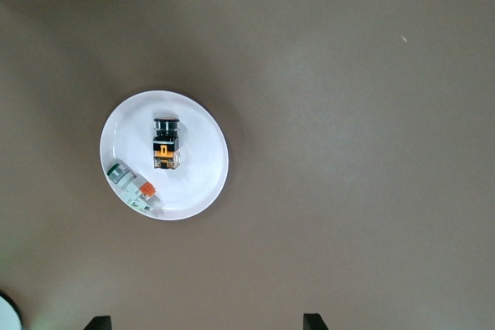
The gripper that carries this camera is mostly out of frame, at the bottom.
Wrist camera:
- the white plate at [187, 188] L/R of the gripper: Left
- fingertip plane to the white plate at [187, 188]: 31.8 centimetres
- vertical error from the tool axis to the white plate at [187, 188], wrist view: Up by 4.3 centimetres
